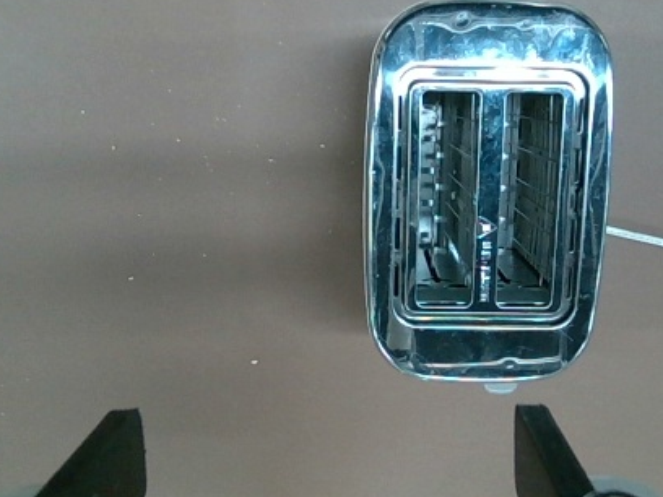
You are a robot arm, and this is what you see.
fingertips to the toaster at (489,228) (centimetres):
25.6
